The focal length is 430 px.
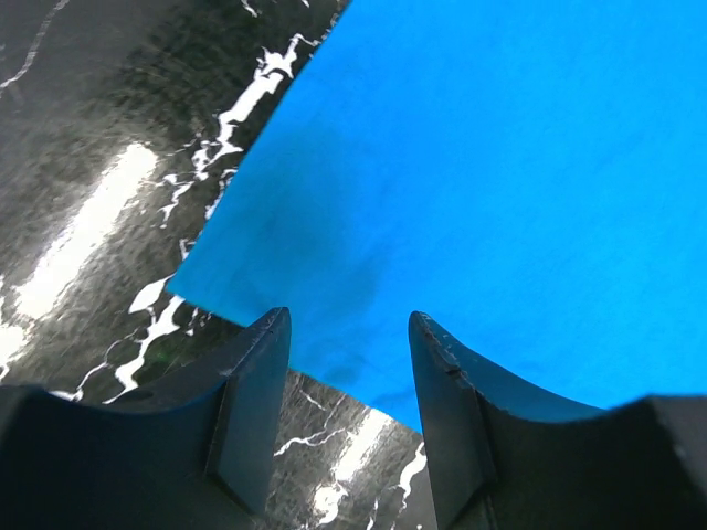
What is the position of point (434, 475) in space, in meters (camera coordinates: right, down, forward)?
(0.020, 0.052, 0.107)

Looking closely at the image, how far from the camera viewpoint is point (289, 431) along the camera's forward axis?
18.9 cm

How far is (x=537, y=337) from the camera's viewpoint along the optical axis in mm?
219

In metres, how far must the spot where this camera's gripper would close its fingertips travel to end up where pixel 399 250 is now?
0.052

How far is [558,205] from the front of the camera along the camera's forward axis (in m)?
0.210

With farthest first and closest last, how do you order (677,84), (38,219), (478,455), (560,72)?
(677,84) → (560,72) → (38,219) → (478,455)

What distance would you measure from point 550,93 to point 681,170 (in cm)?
9.6

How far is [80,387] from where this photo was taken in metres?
0.160

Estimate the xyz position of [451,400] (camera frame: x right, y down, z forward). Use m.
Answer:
(0.020, 0.027, 0.089)

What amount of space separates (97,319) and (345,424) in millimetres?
112

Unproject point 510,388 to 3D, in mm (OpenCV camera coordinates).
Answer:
(30, 23, 83)

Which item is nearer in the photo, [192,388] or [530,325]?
[192,388]

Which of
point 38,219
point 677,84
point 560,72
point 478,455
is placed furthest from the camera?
point 677,84

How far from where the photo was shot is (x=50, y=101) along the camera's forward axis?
0.472 feet

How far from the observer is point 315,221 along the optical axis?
0.572ft

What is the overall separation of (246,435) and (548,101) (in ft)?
0.632

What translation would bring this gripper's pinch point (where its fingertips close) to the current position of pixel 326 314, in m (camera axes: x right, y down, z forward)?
(-0.010, 0.000, 0.033)

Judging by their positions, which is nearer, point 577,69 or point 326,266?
point 326,266

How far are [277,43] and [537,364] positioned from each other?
19.2 centimetres

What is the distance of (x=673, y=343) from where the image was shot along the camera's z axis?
0.820 ft

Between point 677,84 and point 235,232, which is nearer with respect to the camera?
point 235,232

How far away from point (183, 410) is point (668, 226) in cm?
26.6

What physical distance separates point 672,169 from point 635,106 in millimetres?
43

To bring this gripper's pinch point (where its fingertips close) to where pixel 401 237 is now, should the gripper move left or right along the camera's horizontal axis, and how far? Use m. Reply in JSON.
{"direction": "right", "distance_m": 0.022}

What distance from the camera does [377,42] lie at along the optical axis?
0.558ft

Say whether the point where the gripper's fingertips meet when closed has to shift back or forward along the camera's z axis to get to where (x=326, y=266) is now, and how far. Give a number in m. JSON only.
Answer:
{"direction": "forward", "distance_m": 0.030}

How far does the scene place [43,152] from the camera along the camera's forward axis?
14.6 cm
